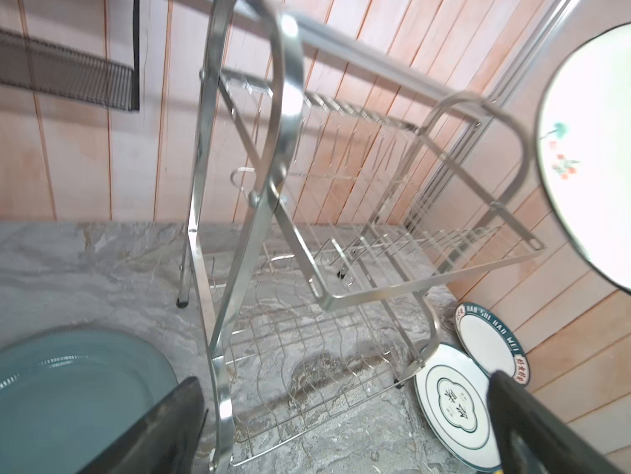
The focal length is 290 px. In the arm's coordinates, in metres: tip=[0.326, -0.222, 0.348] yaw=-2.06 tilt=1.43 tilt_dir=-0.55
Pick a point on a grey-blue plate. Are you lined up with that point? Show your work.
Grey-blue plate: pixel (38, 407)
Where the gripper would land if lowered straight down: below the image
Offset right in the image ~ -0.206 m
Offset up in the image ~ 0.099 m
Image right, in the arm's axes = (cos(yaw), sin(yaw)) = (cos(-2.06), sin(-2.06)) = (-0.470, -0.883)
Image up, in the arm's axes = (-sin(yaw), cos(yaw)) = (0.883, -0.470)
Move = offset right * image right + offset up * image up = -0.206 * (-0.470, -0.883) + 0.099 * (0.883, -0.470) = (0.184, 0.135) m
Goal = tip + move = (0.326, -0.222) + (0.184, 0.135) = (0.510, -0.087) m
Length of the move = sqrt(0.184**2 + 0.135**2) = 0.228 m
Lined up (within 0.02 m)? 0.228 >= 0.02, so no
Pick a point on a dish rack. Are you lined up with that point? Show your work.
Dish rack: pixel (308, 352)
Where the gripper would land if lowered straight down: below the image
Offset right in the image ~ 0.084 m
Offset up in the image ~ 0.226 m
Image right, in the arm's axes = (cos(yaw), sin(yaw)) = (cos(-2.06), sin(-2.06)) = (-0.470, -0.883)
Image up, in the arm's axes = (-sin(yaw), cos(yaw)) = (0.883, -0.470)
Move = offset right * image right + offset up * image up = 0.084 * (-0.470, -0.883) + 0.226 * (0.883, -0.470) = (0.160, -0.180) m
Goal = tip + move = (0.326, -0.222) + (0.160, -0.180) = (0.486, -0.402) m
Length of the move = sqrt(0.160**2 + (-0.180)**2) = 0.241 m
Lined up (within 0.02 m)? 0.241 >= 0.02, so no
